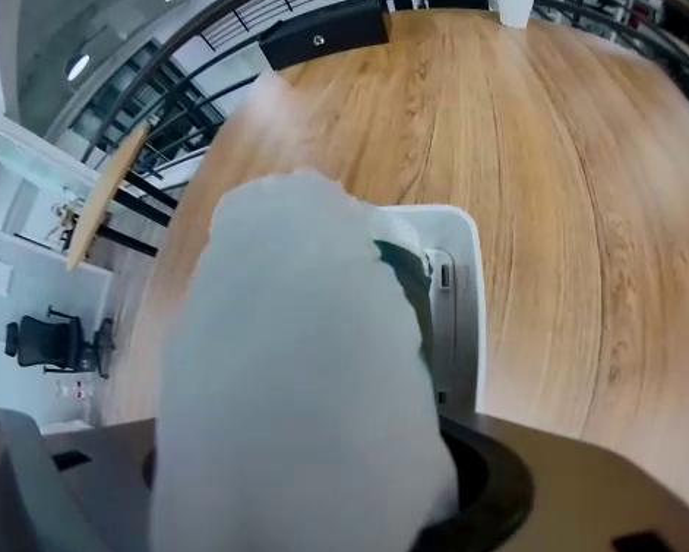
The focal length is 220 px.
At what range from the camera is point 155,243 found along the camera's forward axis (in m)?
1.801

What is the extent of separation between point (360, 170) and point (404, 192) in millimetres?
54

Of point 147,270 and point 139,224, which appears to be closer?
point 147,270

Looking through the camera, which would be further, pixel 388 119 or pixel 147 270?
pixel 147 270

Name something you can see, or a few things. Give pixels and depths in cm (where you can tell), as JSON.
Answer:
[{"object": "white container", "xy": [454, 292], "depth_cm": 13.9}, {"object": "puffy white packet", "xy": [299, 407]}, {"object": "wooden table", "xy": [577, 217]}]

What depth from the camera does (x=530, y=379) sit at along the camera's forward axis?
11.9cm

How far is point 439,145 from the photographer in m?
0.197

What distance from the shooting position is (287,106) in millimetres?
304

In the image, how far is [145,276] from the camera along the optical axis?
1.689m

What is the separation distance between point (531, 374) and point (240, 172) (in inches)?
15.16

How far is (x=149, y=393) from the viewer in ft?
0.713

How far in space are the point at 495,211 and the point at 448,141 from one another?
90 millimetres

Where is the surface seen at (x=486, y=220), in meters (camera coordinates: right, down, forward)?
(0.115, -0.047, 0.162)

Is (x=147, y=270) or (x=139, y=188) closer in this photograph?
(x=139, y=188)

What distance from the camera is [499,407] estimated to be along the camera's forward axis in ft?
0.393

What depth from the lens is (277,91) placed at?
33.7cm

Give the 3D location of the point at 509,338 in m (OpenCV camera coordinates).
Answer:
(0.117, 0.042, 0.132)

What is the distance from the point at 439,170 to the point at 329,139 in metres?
0.135
